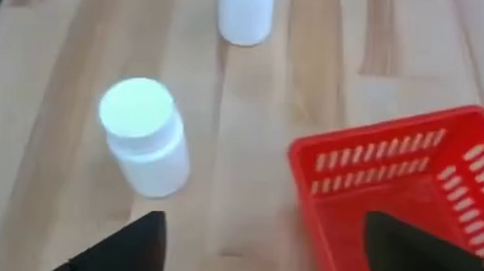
A card covers exactly one half of the image, left or right. Which half must it be if the cap @ (136, 109) is hidden? left
Which way should the camera pan to push the red basket @ (429, 167) further from the centre of the view, right or left? left
